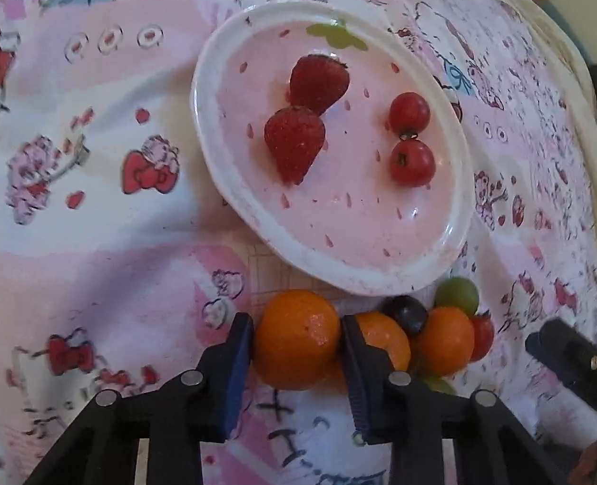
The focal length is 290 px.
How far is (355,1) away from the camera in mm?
186

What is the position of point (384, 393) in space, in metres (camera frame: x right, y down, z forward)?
(0.025, 0.043, 0.074)

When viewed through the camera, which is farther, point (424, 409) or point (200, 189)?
point (200, 189)

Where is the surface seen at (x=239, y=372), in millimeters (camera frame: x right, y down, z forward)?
(-19, 43, 88)

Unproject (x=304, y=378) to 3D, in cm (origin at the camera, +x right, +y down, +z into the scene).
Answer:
(0.3, 5.4, 10.7)

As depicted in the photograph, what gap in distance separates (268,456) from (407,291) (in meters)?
0.108

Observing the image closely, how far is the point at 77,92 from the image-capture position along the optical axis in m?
0.102

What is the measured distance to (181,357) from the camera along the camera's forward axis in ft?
0.365

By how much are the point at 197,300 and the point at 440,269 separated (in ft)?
0.441

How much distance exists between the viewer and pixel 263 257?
136 mm

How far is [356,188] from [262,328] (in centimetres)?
10.4

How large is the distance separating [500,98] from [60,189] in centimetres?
40.7

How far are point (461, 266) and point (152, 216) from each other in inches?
8.07

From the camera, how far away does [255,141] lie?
14.7 cm

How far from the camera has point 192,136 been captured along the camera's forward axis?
0.122 meters

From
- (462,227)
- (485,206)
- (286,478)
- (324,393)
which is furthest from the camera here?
(485,206)

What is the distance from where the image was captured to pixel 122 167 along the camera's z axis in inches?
4.27

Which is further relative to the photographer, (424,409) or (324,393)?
(324,393)

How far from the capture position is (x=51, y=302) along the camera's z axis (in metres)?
0.081

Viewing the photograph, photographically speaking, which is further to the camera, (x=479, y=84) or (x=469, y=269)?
(x=479, y=84)

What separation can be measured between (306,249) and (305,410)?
0.261 feet

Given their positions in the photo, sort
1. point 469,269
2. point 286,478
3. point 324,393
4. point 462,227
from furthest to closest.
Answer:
1. point 469,269
2. point 462,227
3. point 324,393
4. point 286,478

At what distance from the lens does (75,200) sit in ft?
0.322
